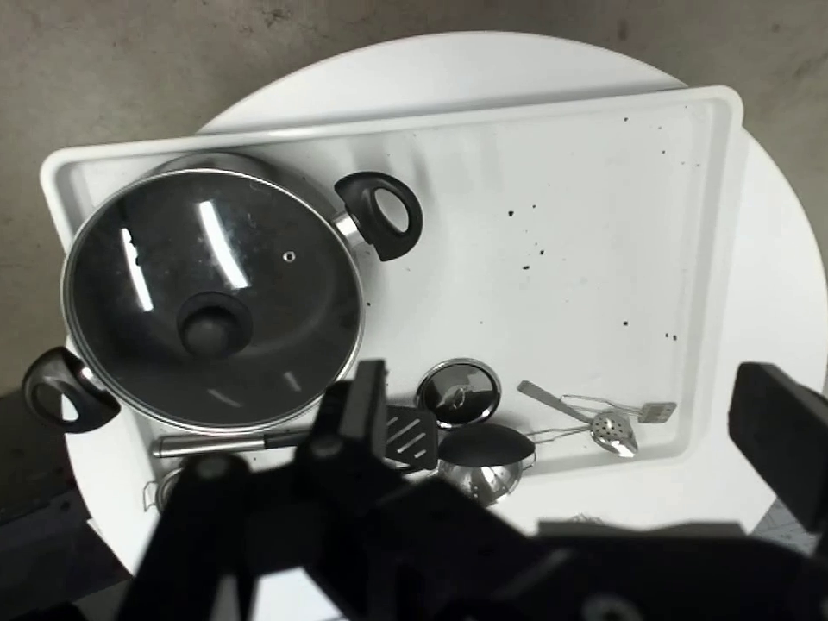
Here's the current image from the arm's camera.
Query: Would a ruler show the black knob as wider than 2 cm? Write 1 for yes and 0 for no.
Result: 1
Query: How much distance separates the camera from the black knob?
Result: 52.8 cm
